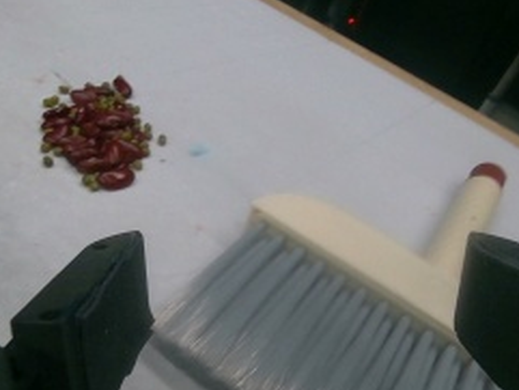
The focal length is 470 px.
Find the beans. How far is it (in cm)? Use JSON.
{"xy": [93, 136], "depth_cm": 21.8}
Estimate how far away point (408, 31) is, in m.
1.706
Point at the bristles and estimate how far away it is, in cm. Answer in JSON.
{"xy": [349, 313], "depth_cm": 18.0}
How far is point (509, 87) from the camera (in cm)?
148.3
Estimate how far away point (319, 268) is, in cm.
19.1
